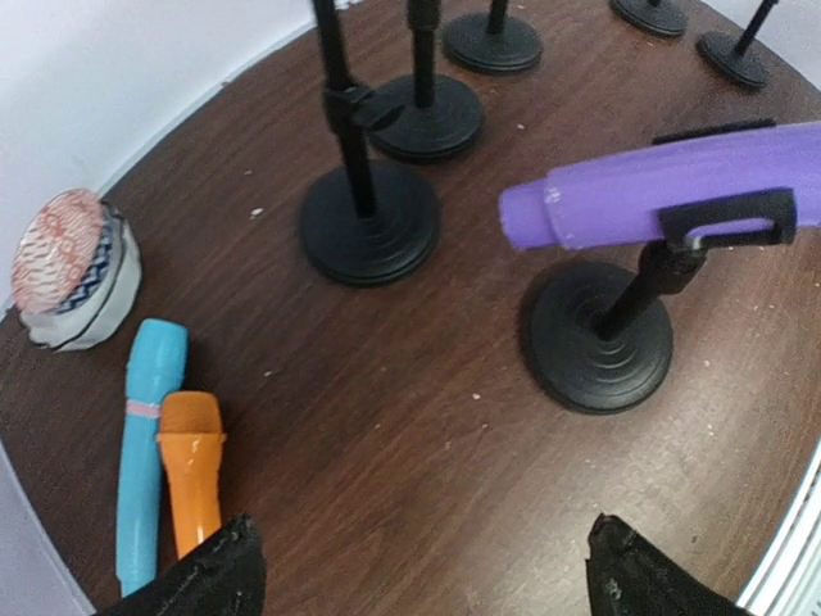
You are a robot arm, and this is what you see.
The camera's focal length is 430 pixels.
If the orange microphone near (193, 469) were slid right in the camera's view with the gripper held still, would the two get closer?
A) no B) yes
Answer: B
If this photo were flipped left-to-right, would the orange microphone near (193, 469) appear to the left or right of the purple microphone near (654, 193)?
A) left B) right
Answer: B
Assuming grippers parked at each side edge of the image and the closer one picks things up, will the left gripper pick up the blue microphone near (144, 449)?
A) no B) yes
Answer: B
